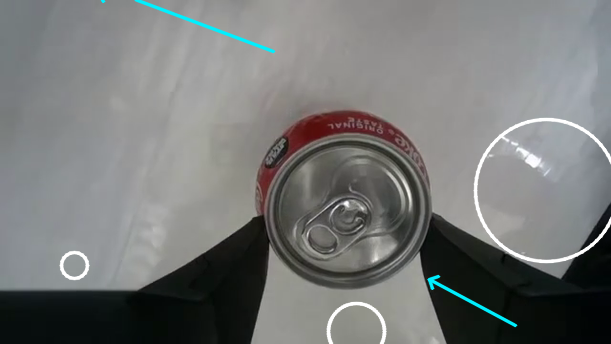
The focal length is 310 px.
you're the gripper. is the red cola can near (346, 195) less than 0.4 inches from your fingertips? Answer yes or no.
No.
